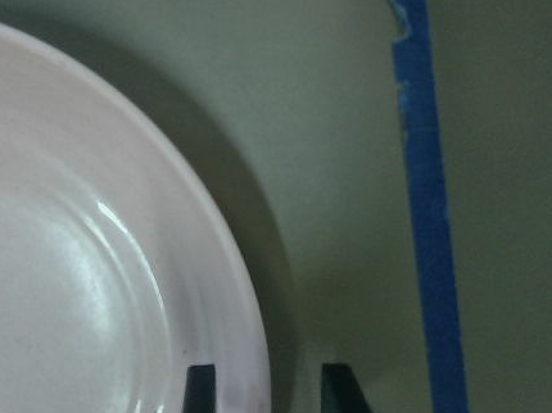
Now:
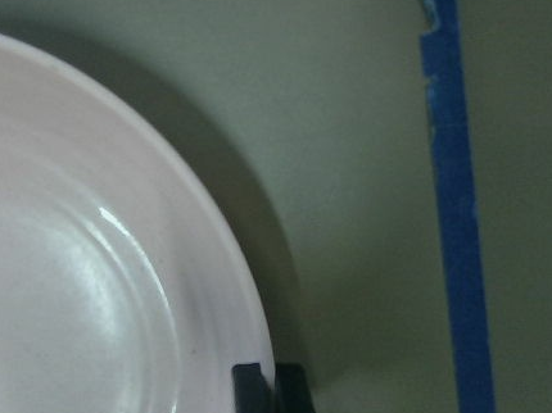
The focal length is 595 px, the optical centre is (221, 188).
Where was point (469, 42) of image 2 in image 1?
[439, 49]
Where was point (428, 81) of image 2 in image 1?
[400, 86]
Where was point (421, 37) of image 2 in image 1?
[394, 44]
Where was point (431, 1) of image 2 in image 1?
[403, 10]
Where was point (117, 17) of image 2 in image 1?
[97, 23]
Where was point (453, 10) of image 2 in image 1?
[424, 18]
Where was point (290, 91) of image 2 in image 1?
[267, 96]
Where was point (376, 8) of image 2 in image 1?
[350, 16]
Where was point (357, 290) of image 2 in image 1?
[333, 292]
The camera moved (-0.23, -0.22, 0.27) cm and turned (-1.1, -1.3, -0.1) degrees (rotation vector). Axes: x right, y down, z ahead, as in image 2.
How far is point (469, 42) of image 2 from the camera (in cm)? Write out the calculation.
Match in image 1: (439, 49)
Lens distortion: small
Without the rotation = (439, 49) rotated by (1.1, 1.3, 0.1) degrees = (456, 36)
Disparity in x = 456 - 469 = -13 px
Pixels from centre = 456 - 221 = 235 px
Depth = (focal length * move right - pixels from centre * move ahead) / disparity = (595 * (-0.23) - 235 * 0.27) / (-13) = (-136.85 - 63.45) / (-13) = -200.3 / (-13) = 15.4 cm
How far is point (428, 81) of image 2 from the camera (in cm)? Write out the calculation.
Match in image 1: (400, 86)
Lens distortion: small
Without the rotation = (400, 86) rotated by (1.1, 1.3, 0.1) degrees = (416, 74)
Disparity in x = 416 - 428 = -12 px
Pixels from centre = 416 - 221 = 195 px
Depth = (focal length * move right - pixels from centre * move ahead) / disparity = (595 * (-0.23) - 195 * 0.27) / (-12) = (-136.85 - 52.65) / (-12) = -189.5 / (-12) = 15.8 cm
